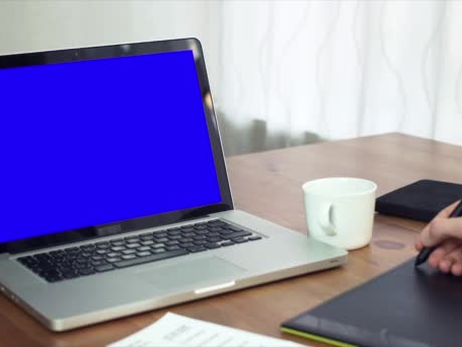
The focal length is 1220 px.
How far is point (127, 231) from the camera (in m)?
1.32
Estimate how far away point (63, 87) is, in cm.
132.5
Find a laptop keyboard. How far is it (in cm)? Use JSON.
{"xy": [135, 251], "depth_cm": 125.9}
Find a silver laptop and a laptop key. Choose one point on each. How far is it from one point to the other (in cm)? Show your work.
Silver laptop: at (103, 185), depth: about 133.0 cm
Laptop key: at (150, 258), depth: about 123.9 cm
Gap across the image: about 9.3 cm
Depth gap = 133.0 - 123.9 = 9.1 cm
Straight-line distance = sqrt(gap across the image^2 + depth gap^2) = sqrt(9.3^2 + 9.1^2) = 13.0 cm
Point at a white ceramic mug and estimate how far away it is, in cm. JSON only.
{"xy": [340, 211], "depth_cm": 127.6}
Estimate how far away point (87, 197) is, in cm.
131.6
